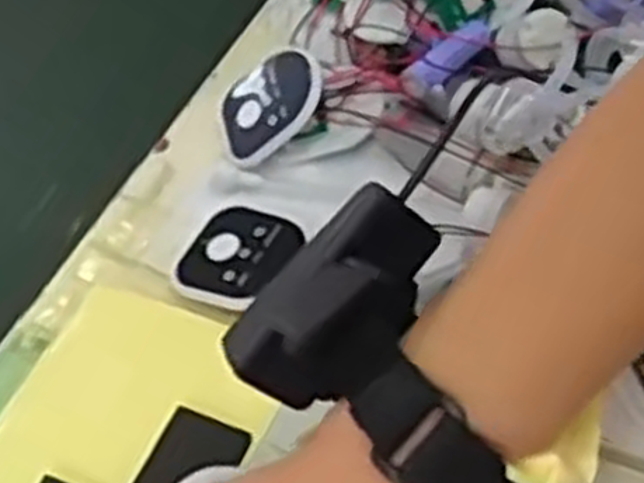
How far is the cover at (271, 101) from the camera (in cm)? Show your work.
Edges: (225, 142), (319, 68)
True size ≈ 5.5 cm
Size in pixels = √((319 - 225)² + (142 - 68)²) = 120 px
Focal length ≈ 1080 px
Distance from the camera = focal length · true size / size in pixels = 1080 · 5.5 / 120 = 49.5 cm
